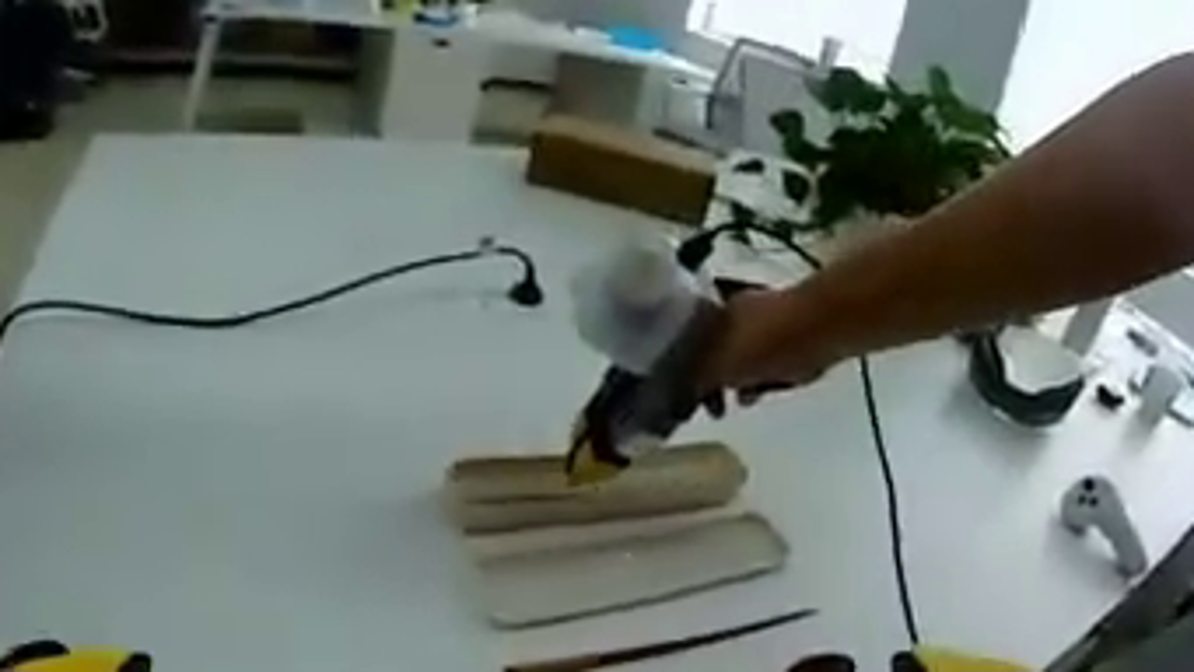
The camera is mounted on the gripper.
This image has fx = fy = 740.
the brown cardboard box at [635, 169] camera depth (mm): 1142
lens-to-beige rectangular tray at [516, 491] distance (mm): 507
